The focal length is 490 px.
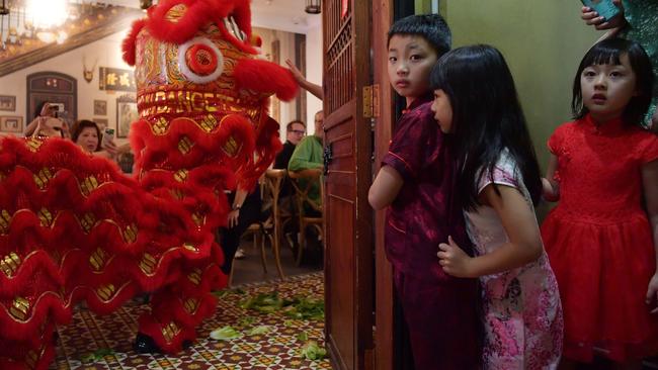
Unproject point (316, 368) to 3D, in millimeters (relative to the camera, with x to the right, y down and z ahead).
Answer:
(-58, 845, 2256)

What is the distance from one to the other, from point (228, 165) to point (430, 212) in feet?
4.80

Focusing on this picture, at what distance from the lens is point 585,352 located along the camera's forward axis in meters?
1.34

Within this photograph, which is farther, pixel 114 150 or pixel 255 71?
pixel 114 150

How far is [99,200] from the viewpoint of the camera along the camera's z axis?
6.79 ft

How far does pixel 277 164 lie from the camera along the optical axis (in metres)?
5.10

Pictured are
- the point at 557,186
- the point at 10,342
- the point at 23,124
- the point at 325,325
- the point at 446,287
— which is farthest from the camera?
the point at 23,124

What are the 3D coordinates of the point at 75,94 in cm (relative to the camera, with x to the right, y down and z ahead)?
(-309, -110, 597)

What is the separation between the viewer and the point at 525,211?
3.27 feet

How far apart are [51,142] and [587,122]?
1942 millimetres

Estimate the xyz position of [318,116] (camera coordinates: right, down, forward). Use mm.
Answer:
(-107, -685, 4918)

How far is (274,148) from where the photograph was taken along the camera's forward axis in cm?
271

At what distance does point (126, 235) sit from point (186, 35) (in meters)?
0.94

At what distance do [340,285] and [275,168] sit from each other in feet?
10.7

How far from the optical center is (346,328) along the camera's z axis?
6.14ft

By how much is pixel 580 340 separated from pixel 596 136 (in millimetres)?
564

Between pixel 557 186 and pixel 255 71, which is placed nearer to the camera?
pixel 557 186

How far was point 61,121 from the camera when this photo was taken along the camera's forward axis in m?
3.24

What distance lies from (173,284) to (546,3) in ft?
6.58

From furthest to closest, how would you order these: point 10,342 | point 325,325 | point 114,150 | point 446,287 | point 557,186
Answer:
point 114,150, point 325,325, point 10,342, point 557,186, point 446,287

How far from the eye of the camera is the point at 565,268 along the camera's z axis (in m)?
1.37

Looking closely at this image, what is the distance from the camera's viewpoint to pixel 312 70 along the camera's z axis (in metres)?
7.33

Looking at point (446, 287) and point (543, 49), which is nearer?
point (446, 287)
